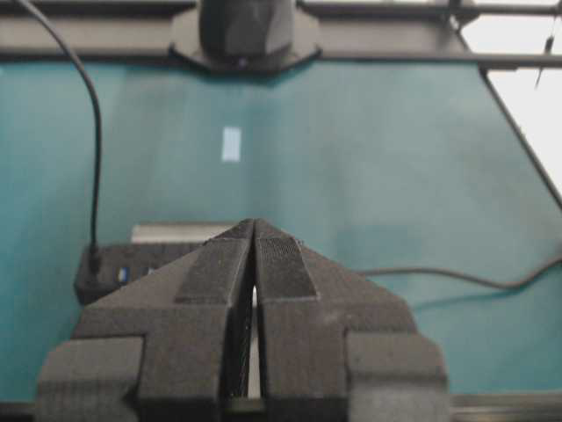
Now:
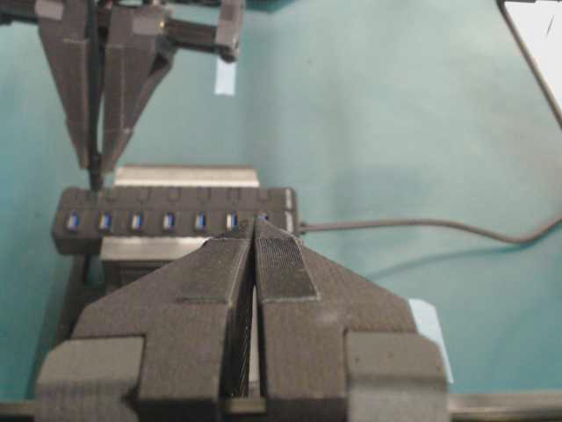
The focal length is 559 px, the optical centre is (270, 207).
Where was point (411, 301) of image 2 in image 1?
hidden
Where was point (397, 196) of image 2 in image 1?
[392, 248]
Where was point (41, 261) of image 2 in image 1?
[62, 314]
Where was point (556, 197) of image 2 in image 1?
[542, 245]
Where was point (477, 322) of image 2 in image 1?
[472, 362]
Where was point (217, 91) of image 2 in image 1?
[224, 159]
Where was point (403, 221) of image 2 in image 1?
[398, 270]
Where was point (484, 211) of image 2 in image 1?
[474, 260]
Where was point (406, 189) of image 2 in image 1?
[400, 241]
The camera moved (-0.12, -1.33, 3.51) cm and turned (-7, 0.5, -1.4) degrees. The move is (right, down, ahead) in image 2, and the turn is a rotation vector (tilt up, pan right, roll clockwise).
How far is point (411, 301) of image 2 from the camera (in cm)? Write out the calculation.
Same point in image 1: hidden, so can't triangulate
Estimated depth: about 39.9 cm
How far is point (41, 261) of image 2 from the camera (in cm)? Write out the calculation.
Same point in image 1: (62, 314)
Lens distortion: small
Without the rotation = (62, 314) rotated by (7, -0.5, 1.4) degrees = (58, 240)
Shift in y = 240 - 261 = -21 px
Pixels from centre = 240 - 207 = 33 px
Depth = (focal length * move down - pixels from centre * move ahead) / shift = (559 * (-1.33) - 33 * 3.51) / (-21) = (-743.47 - 115.83) / (-21) = -859.3 / (-21) = 40.9 cm
